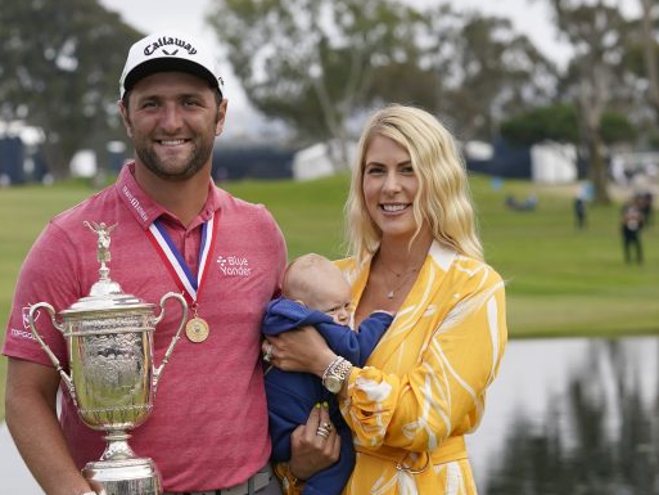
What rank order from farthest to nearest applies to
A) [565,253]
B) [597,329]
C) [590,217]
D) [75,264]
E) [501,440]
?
1. [590,217]
2. [565,253]
3. [597,329]
4. [501,440]
5. [75,264]

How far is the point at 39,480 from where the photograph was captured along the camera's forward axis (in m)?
4.26

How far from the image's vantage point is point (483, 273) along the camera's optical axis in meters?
4.58

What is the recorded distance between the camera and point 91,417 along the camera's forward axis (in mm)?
4181

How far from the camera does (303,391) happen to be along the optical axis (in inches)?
180

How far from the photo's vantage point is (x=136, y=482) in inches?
163

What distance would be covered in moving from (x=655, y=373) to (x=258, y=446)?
13.9 m

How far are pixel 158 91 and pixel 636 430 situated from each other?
31.8 ft

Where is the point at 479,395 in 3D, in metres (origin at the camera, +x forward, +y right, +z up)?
(4.55, 0.40, -0.39)

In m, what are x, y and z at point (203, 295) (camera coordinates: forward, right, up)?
(4.43, -0.33, -0.12)

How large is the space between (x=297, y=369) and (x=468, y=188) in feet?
2.41

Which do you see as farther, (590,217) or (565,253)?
(590,217)

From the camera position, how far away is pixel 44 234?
173 inches

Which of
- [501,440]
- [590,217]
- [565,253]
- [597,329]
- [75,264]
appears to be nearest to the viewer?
[75,264]

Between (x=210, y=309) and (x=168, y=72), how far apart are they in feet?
2.05

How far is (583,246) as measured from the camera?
1912 inches

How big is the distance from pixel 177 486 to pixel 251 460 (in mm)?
214

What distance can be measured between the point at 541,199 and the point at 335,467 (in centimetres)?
7484

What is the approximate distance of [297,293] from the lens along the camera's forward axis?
4.60 m

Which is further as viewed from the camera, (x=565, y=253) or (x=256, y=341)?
(x=565, y=253)

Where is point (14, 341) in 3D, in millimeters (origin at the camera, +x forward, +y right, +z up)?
(4334, -800, -238)

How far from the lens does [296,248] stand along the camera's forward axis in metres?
44.1

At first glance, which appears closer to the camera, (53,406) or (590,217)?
(53,406)
